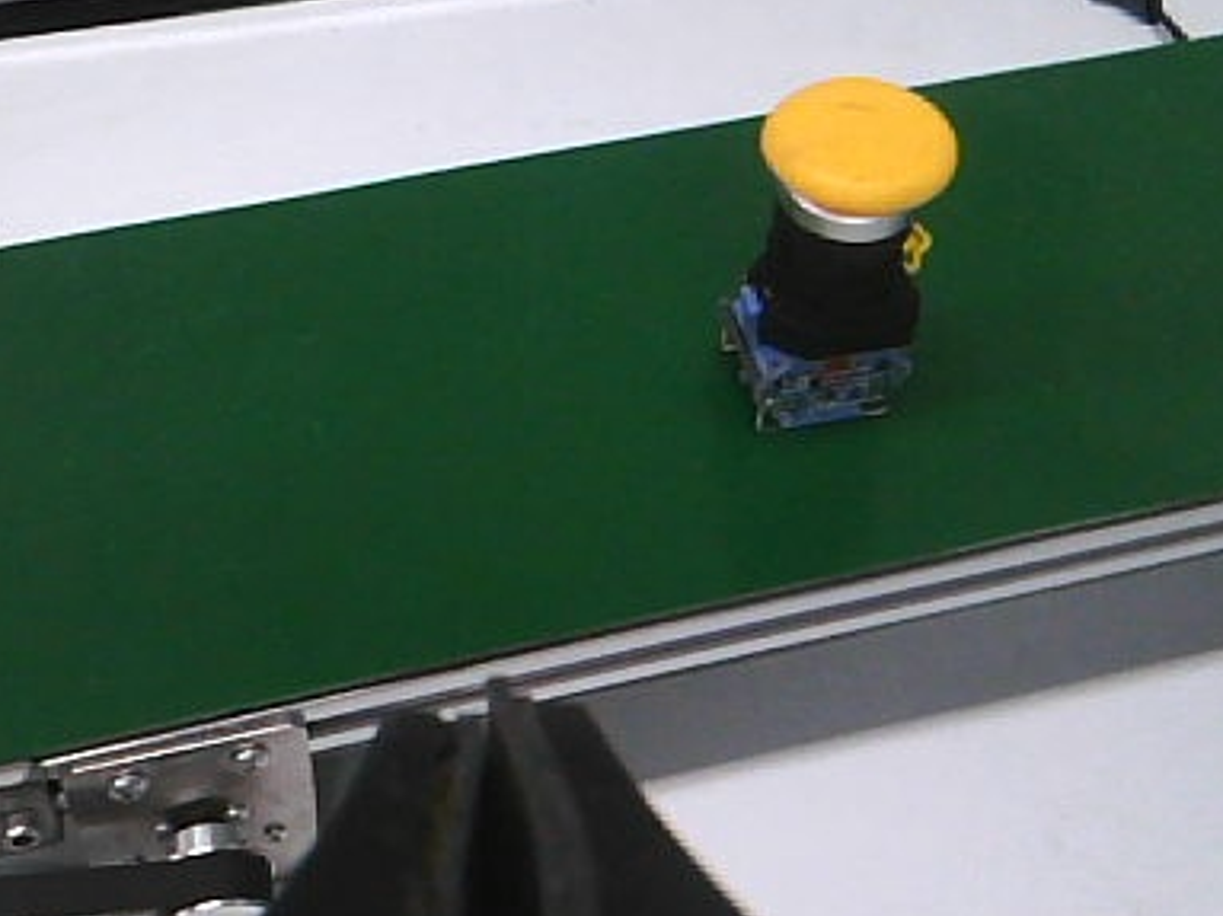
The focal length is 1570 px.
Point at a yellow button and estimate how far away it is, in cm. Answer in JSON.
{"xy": [850, 142], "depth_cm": 32.3}
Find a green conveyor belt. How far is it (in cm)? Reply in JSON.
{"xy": [36, 499], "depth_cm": 35.2}
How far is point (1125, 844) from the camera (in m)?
0.376
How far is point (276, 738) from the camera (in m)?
0.321
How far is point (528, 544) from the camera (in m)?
0.344
